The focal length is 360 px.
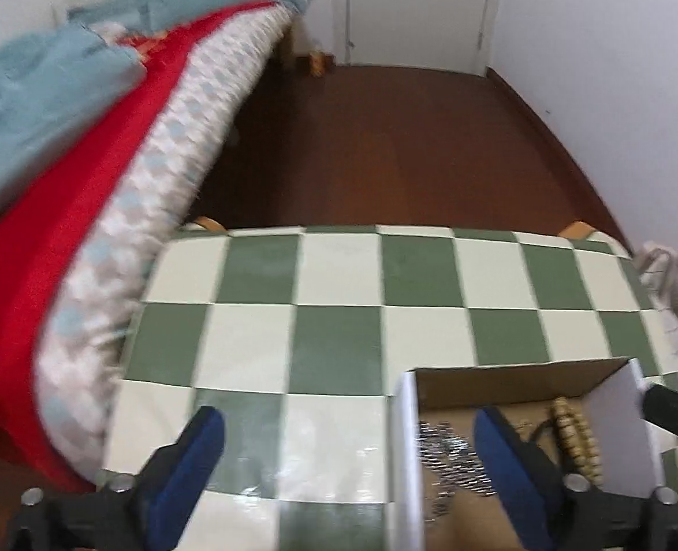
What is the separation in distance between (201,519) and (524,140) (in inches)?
68.09

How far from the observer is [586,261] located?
334 mm

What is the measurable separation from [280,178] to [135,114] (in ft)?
2.253

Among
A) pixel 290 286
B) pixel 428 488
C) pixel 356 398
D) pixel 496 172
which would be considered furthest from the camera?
pixel 496 172

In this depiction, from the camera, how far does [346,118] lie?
1423 millimetres

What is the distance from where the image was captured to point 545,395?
23.0cm

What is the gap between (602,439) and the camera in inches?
7.96

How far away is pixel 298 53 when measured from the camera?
1.806 m

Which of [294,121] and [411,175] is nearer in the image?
[411,175]

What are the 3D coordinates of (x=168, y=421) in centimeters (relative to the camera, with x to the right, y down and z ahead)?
(-13.4, 11.0, 23.7)

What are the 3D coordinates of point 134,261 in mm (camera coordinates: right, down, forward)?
(-231, -20, 355)

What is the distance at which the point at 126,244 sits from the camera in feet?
1.165

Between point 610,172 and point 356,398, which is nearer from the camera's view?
point 356,398

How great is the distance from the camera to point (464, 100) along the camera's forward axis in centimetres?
161.4

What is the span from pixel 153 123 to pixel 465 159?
1.095 meters

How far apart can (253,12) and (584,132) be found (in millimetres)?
1358

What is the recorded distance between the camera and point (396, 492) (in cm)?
19.7

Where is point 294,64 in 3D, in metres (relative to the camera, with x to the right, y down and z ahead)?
(-0.265, -1.266, 1.837)

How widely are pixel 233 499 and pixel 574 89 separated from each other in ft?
5.354

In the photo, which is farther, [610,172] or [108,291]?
[610,172]

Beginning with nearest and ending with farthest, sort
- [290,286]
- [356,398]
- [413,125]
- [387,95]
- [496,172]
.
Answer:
1. [356,398]
2. [290,286]
3. [496,172]
4. [413,125]
5. [387,95]

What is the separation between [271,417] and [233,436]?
3.3 cm

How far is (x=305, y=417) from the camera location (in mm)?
242
